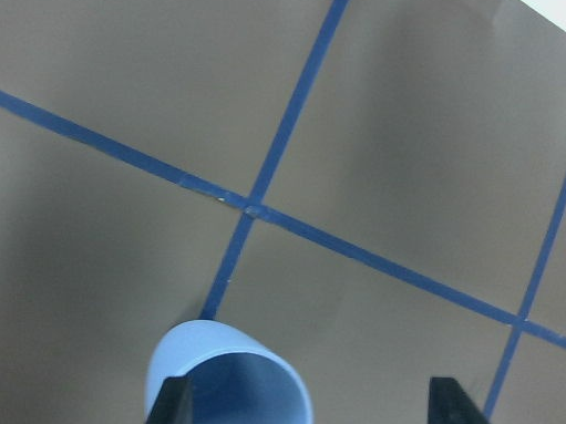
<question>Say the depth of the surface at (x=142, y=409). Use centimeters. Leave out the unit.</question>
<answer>32.7</answer>
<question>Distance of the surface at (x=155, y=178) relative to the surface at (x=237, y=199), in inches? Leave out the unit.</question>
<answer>2.2</answer>
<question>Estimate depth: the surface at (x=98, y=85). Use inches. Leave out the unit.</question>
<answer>12.2</answer>
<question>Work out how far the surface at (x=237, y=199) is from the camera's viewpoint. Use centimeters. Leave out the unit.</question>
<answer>34.2</answer>
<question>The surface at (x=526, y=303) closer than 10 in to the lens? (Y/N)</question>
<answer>N</answer>
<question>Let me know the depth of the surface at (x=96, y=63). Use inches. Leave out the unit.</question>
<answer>12.2</answer>
